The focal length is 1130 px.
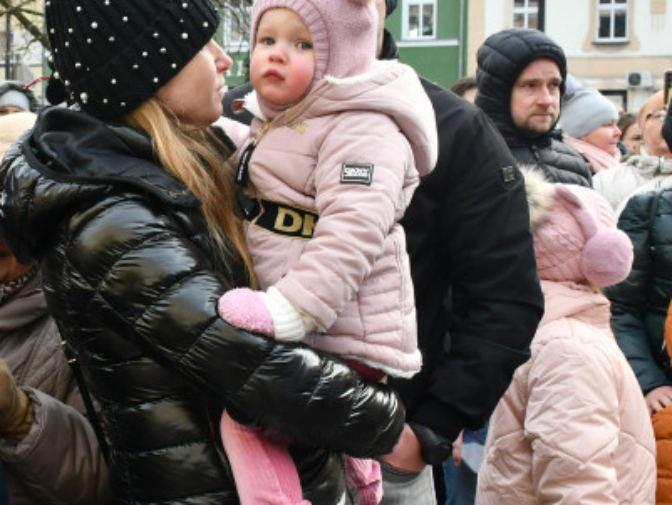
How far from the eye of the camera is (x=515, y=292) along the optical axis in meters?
2.61

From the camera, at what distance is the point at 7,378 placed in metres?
2.14

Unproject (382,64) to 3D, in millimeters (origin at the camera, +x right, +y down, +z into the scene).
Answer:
(92, -384, 2361)

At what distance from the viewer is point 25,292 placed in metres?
2.67

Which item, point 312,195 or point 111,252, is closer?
point 111,252

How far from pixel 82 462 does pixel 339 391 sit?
626mm

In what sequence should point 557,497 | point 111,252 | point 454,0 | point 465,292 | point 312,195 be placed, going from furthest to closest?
point 454,0 → point 557,497 → point 465,292 → point 312,195 → point 111,252

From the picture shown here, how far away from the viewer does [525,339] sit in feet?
8.62

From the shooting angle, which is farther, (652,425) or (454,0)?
(454,0)

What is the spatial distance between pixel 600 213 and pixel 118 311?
1842 millimetres

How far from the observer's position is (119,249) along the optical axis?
1828 mm

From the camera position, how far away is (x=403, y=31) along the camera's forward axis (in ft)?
130

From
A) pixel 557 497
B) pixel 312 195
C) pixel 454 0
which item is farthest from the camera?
pixel 454 0

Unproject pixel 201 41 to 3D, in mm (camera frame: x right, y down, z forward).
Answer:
(-240, -380, 2023)

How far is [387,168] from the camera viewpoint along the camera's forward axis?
2.14 meters

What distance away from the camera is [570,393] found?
3160 millimetres

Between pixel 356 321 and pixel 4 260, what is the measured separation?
105cm

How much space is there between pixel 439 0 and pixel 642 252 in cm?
3632

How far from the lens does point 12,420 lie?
2137 millimetres

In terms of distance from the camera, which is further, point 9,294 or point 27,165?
point 9,294

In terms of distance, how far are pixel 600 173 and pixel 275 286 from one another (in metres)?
3.82

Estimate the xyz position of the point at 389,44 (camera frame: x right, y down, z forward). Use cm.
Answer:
(13, -53, 293)

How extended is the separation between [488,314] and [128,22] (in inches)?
42.8
